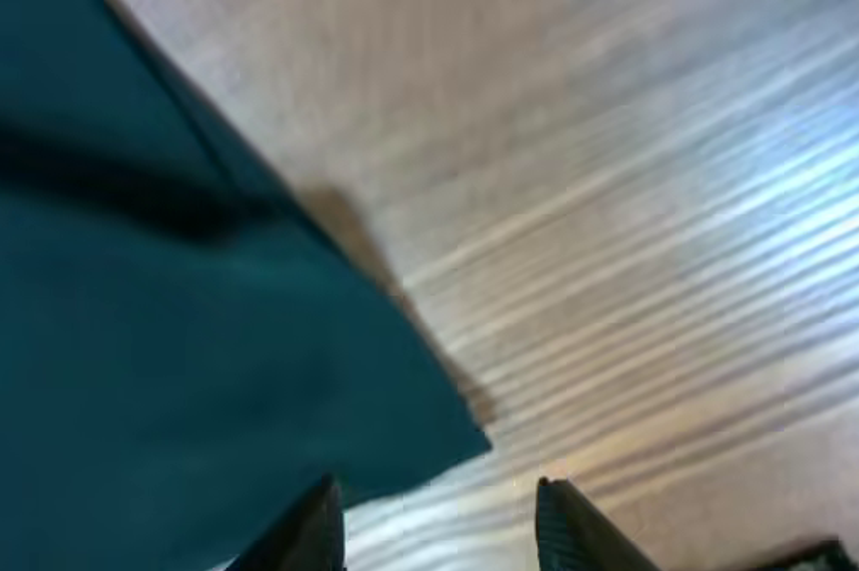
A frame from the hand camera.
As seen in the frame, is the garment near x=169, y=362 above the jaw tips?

yes

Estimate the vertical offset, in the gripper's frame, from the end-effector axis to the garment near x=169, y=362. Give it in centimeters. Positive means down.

3.7

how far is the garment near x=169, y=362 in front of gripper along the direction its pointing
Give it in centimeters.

10.7

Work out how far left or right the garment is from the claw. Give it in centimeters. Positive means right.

-10.8

